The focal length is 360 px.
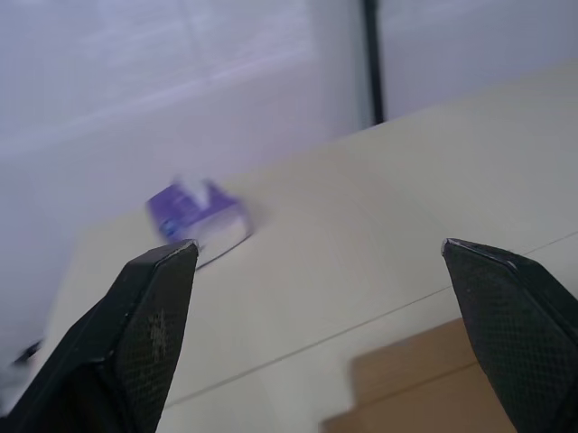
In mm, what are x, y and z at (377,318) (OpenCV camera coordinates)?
(84, 98, 342)

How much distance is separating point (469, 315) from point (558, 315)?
0.029m

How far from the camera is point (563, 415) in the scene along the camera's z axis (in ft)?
0.199

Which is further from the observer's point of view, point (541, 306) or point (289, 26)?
point (289, 26)

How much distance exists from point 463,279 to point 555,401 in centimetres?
3.5

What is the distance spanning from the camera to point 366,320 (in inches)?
13.54

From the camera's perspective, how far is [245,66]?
0.720m

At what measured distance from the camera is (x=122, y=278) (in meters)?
0.072

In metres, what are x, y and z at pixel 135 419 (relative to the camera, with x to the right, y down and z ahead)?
(-0.028, 0.036, 0.062)

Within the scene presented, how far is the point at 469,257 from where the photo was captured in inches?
3.46

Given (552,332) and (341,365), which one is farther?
(341,365)

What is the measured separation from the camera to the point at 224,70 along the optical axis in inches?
27.96

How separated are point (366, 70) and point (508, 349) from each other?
84.2 cm

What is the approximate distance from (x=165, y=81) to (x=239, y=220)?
39.0 cm

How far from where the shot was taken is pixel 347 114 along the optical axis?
864 millimetres

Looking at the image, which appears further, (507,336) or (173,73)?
(173,73)

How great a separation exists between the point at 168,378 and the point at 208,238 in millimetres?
370

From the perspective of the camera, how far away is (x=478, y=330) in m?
0.085

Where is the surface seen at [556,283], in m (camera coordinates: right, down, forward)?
(0.052, 0.013, 0.068)

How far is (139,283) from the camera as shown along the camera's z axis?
6.9 cm

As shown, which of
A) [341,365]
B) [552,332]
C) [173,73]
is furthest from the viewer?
[173,73]

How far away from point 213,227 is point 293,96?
465mm

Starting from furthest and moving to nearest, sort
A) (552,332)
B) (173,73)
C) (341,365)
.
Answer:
(173,73)
(341,365)
(552,332)
